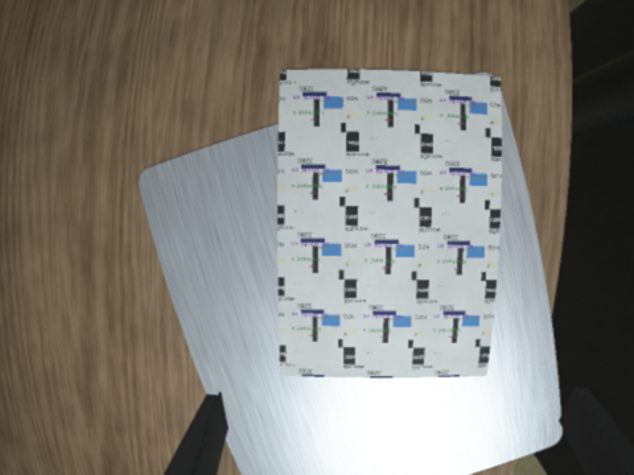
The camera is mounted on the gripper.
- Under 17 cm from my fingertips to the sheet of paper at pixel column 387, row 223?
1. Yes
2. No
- 2
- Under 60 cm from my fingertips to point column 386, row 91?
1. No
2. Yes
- 2
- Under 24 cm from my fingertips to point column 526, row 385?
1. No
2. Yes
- 1
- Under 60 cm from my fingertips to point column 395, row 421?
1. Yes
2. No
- 1
